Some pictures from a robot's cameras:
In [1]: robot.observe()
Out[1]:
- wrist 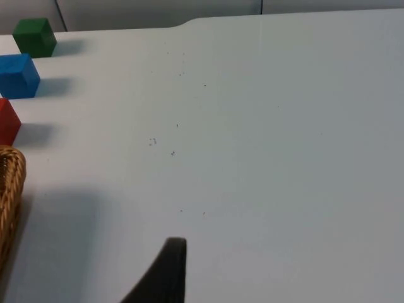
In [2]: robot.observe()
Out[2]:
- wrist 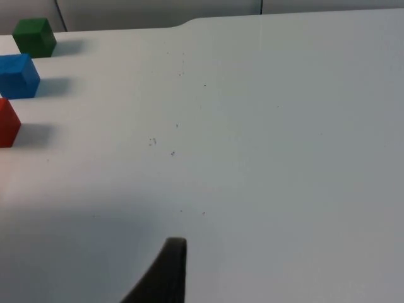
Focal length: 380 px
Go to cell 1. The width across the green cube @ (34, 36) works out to three inches.
